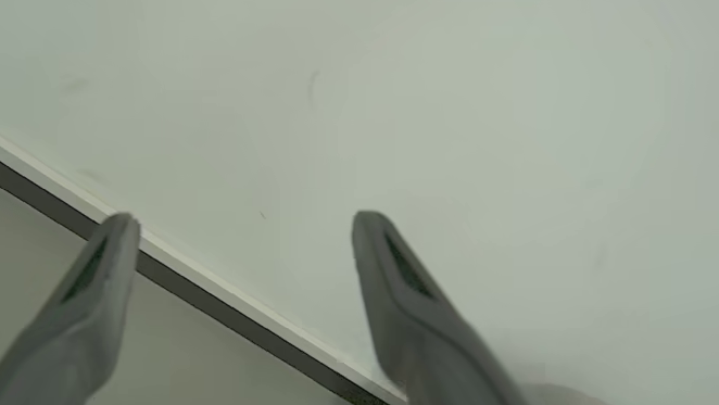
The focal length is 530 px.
Can you tell how far pixel (268, 22) is from the camera in centimeters? Use a full sentence.
As far as I can tell, pixel (268, 22) is 53.5 cm from the camera.
At what distance from the camera does pixel (655, 238) appear in centimeters? Use a full sentence.
Looking through the camera, pixel (655, 238) is about 72.9 cm away.
In this picture, how far from the camera is pixel (46, 89) in centimeters? Use a full sentence.
From the lens, pixel (46, 89) is about 55.0 cm away.
Compared with pixel (562, 124), is pixel (318, 378) closer to the camera?
Nope
What is the distance between the camera and pixel (282, 220) in centimeters? Use a full sentence.
Pixel (282, 220) has a depth from the camera of 68.2 cm.
Could you tell me how far apart pixel (282, 220) and pixel (268, 22) really are in centimeters? Use a full sentence.
The straight-line distance between pixel (282, 220) and pixel (268, 22) is 25.6 cm.
Guess how far pixel (638, 278) is from the lens. Use centimeters. Use a full sentence.
Seen from the camera, pixel (638, 278) lies at a depth of 76.6 cm.
